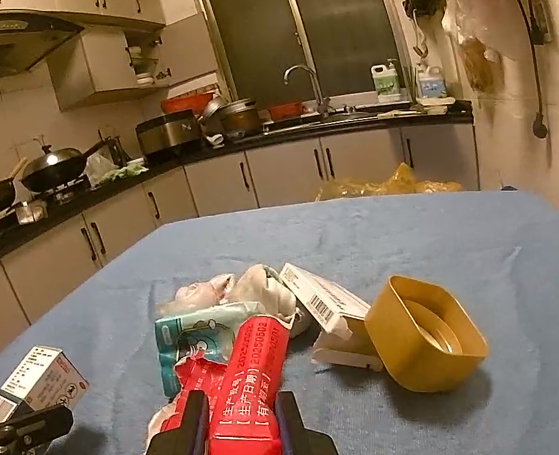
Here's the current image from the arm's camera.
(1) What's the distance to the gold square lid near (423, 339) from the camera position? Measure in cm. Return JSON.
Solution: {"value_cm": 16.6}
(2) By how much does the camera's distance to point (476, 378) exceed its distance to the torn red carton near (246, 401)? Measure in cm. Return JSON.
Solution: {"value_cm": 9.0}
(3) What's the distance to point (363, 162) from the camera position? Measure in cm. Return JSON.
Solution: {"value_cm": 162.4}
(4) Estimate depth: point (109, 269). Measure in cm. Return JSON.
Solution: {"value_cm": 52.5}
(5) What's the range from the camera to point (166, 207)? Measure in cm. Return JSON.
Solution: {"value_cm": 170.5}
(6) I'd like the distance from the camera to point (230, 290). Measure in cm. Return JSON.
Solution: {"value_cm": 28.1}
